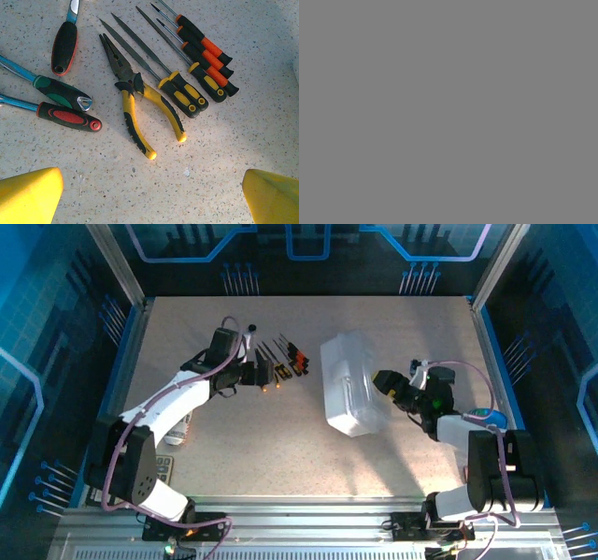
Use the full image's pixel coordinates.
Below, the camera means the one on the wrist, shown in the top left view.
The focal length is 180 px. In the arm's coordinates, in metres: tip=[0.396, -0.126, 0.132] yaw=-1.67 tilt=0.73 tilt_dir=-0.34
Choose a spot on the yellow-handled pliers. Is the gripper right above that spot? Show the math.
Yellow-handled pliers: pixel (128, 103)
Spot straight below the gripper: (130, 165)
Error right in the image: about -0.006 m
Error up in the image: about 0.068 m
Image right, in the arm's axes = (cos(yaw), sin(yaw)) = (cos(-1.67), sin(-1.67)) = (-0.099, -0.995)
Image up, in the arm's axes = (-sin(yaw), cos(yaw)) = (0.995, -0.099)
Move = error right * image right + error up * image up = -0.006 * (-0.099, -0.995) + 0.068 * (0.995, -0.099) = (0.068, -0.001) m
Target = tip + move = (0.396, -0.126) + (0.068, -0.001) = (0.464, -0.127) m
Length of the move = sqrt(0.068^2 + (-0.001)^2) = 0.068 m
Lined up (within 0.02 m)? 0.068 >= 0.02, so no
